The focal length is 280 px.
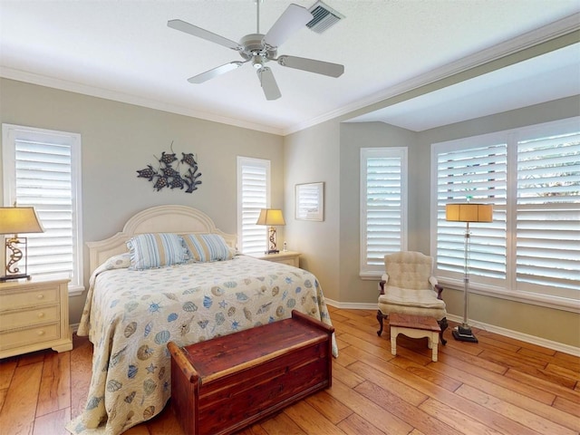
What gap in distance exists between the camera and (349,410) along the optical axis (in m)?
2.01

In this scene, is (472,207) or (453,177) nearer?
(472,207)

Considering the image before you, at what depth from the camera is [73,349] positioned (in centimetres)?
285

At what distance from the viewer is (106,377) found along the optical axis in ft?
5.78

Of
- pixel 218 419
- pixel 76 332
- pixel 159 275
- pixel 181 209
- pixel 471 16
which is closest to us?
pixel 218 419

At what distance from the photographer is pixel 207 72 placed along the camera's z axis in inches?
81.7

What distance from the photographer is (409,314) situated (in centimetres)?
298

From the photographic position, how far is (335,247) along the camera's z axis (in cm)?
415

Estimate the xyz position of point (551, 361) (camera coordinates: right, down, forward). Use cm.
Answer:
(244, 134, 265)

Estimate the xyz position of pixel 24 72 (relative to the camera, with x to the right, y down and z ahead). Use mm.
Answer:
(-2737, -1493, 2930)

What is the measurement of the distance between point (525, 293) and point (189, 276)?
350 centimetres

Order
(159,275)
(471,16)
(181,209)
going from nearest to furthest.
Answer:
1. (471,16)
2. (159,275)
3. (181,209)

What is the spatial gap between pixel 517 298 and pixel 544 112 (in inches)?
78.7

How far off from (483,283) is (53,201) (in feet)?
16.5

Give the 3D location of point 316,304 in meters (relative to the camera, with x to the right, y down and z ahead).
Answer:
(0.26, 0.84, 2.77)

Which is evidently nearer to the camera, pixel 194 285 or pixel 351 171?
pixel 194 285

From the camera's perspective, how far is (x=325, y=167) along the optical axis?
427 centimetres

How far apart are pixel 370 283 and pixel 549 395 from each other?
6.95 ft

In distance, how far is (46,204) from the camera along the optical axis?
3.09 meters

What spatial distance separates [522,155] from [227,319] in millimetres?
3481

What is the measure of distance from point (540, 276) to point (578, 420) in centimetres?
150

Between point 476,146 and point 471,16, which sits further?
point 476,146

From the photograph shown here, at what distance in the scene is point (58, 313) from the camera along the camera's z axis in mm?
2773
